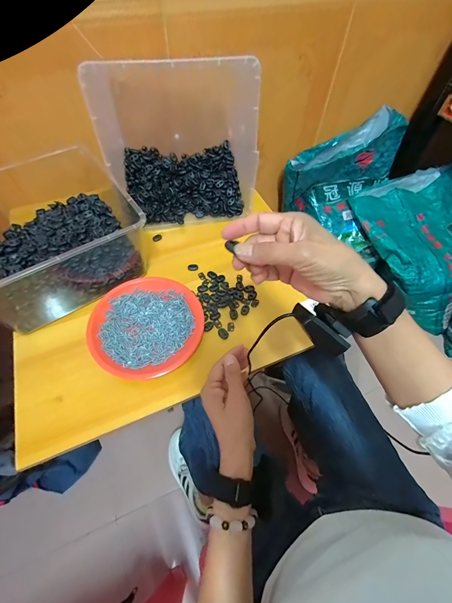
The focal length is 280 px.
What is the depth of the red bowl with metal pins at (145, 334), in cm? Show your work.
Endpoints: (86, 328), (204, 328)
Physical span ≈ 21.4 cm
Span in the image = 204 − 86 = 118 px
Depth = focal length × physical span / span in the image = 280 × 21.4 / 118 = 50.8 cm
